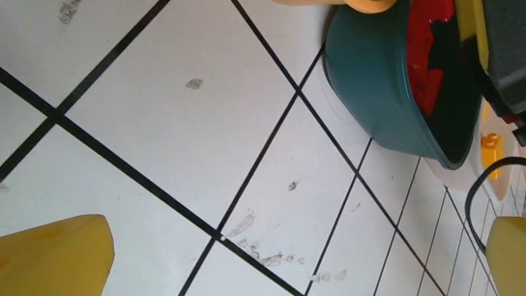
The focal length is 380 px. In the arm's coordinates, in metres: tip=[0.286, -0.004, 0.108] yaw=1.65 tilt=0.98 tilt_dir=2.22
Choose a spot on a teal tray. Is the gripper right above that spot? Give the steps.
Teal tray: at (373, 93)
Spot straight below the gripper: (108, 179)
Error right in the picture ~ 0.148 m
Error up in the picture ~ 0.035 m
Picture right, in the arm's axes = (cos(yaw), sin(yaw)) = (cos(1.65), sin(1.65)) = (-0.079, 0.997)
Picture up, in the arm's axes = (-sin(yaw), cos(yaw)) = (-0.997, -0.079)
Move = error right * picture right + error up * picture up = 0.148 * (-0.079, 0.997) + 0.035 * (-0.997, -0.079) = (-0.047, 0.145) m
Target = tip + move = (0.286, -0.004) + (-0.047, 0.145) = (0.239, 0.141) m
Distance to move = sqrt((-0.047)**2 + 0.145**2) = 0.152 m
Lined up (within 0.02 m)? 0.152 >= 0.02, so no
